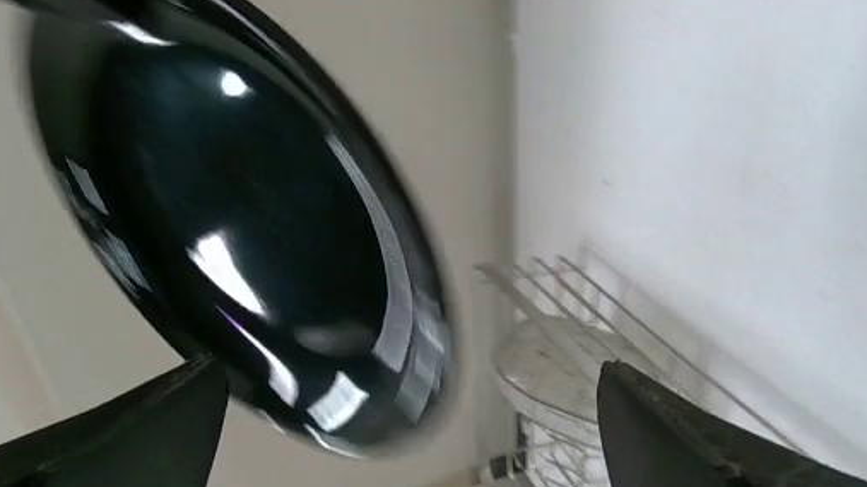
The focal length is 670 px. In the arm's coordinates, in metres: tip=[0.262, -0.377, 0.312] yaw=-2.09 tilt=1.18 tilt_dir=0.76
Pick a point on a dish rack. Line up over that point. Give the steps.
Dish rack: at (572, 335)
Spot straight below the gripper: right of the picture
Gap right in the picture ≈ -0.257 m
Gap up in the picture ≈ -0.250 m
Picture right, in the arm's axes = (cos(yaw), sin(yaw)) = (cos(-2.09), sin(-2.09)) = (-0.496, -0.868)
Picture up, in the arm's axes = (-sin(yaw), cos(yaw)) = (0.868, -0.496)
Move = gap right × picture right + gap up × picture up = -0.257 × (-0.496, -0.868) + (-0.250) × (0.868, -0.496) = (-0.090, 0.347) m
New position = tip + move = (0.262, -0.377) + (-0.090, 0.347) = (0.172, -0.030) m
Length of the move = √((-0.090)² + 0.347²) = 0.358 m
Already lined up (within 0.02 m)? 0.358 ≥ 0.02, so no
